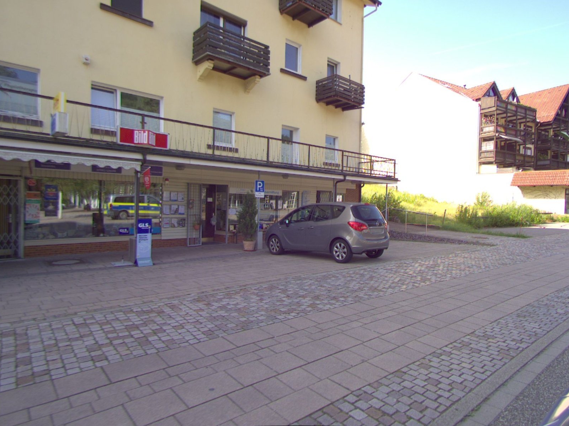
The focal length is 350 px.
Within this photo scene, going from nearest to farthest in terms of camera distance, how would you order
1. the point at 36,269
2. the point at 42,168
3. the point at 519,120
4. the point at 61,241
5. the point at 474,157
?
the point at 36,269
the point at 42,168
the point at 61,241
the point at 474,157
the point at 519,120

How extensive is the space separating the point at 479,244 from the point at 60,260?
1421 cm

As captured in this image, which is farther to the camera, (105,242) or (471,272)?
(105,242)

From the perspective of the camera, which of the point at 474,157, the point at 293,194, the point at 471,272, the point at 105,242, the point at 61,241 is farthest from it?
the point at 474,157

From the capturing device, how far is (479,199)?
112 ft

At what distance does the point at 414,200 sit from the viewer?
115ft

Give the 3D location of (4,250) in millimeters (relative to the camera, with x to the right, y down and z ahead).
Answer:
(-7712, 1003, 10115)

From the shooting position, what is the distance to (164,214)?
40.4 feet

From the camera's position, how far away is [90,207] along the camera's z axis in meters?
11.2

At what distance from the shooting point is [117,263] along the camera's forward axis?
946cm

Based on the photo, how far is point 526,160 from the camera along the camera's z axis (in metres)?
40.9

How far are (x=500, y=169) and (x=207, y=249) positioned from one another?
41.5 meters

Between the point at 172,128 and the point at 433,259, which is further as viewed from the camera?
the point at 172,128

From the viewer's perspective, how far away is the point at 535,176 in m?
34.4

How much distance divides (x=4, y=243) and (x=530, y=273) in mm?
13781

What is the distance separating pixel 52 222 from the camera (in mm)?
10985

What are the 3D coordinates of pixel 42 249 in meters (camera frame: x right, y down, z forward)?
(-6.77, 0.99, 10.19)

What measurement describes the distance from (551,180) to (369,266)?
34.4 meters

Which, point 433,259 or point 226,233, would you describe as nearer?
point 433,259

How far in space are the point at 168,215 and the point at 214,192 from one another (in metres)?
2.44

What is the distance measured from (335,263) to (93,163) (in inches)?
251

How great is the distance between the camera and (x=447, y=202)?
36.9 metres

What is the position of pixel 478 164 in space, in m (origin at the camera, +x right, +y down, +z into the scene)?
(22.28, -5.36, 39.50)
